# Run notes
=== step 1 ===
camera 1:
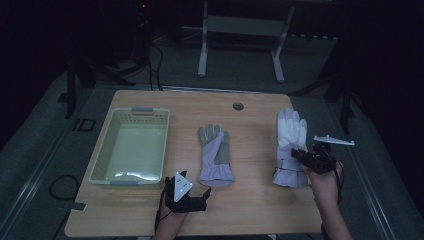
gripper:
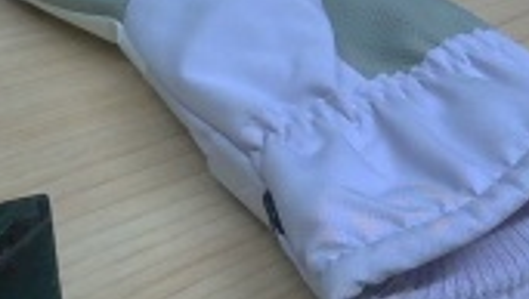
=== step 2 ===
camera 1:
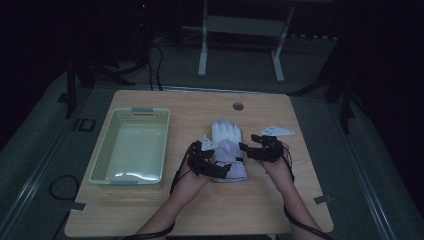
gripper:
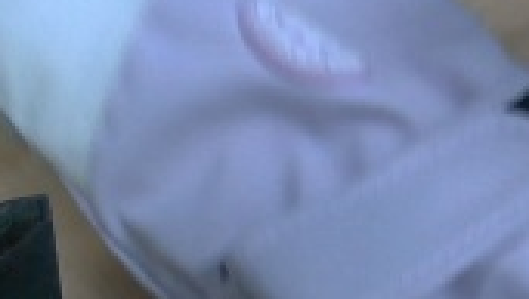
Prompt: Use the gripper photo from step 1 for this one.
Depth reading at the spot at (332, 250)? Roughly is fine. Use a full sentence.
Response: The spot at (332, 250) has a depth from the camera of 5 inches.

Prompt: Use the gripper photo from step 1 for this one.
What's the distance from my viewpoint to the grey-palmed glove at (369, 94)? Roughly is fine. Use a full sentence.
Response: By my estimate, the grey-palmed glove at (369, 94) is 7 inches from the camera.

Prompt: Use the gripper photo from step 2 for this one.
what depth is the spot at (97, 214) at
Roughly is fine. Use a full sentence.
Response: The photo places the spot at (97, 214) at a depth of 6 inches.

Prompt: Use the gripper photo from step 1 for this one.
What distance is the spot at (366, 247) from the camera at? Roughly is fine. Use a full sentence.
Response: The range from the camera to the spot at (366, 247) is 5 inches.

